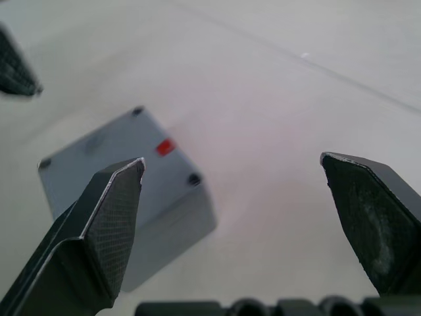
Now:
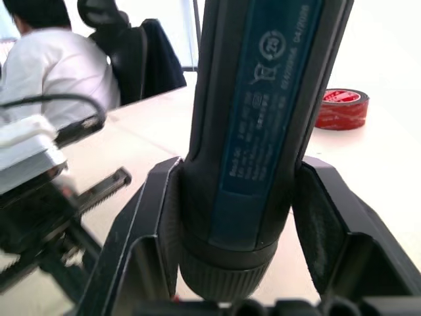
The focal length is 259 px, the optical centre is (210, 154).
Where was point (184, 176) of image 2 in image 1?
on the gripper
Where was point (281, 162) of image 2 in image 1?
moved
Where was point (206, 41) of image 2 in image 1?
moved
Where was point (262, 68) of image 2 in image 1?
out of view
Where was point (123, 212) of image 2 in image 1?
on the gripper
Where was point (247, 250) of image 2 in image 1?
moved
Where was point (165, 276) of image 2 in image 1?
on the gripper
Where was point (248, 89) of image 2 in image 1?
moved
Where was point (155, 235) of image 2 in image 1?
on the gripper
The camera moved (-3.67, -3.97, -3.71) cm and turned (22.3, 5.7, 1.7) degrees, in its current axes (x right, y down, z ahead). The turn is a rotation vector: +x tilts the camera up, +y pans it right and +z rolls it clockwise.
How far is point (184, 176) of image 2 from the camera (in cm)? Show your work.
Match in image 1: it moves with the camera, so can't triangulate
Estimated depth: about 8.2 cm
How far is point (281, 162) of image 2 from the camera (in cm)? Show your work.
Match in image 1: it moved, so can't triangulate
Estimated depth: about 7.0 cm
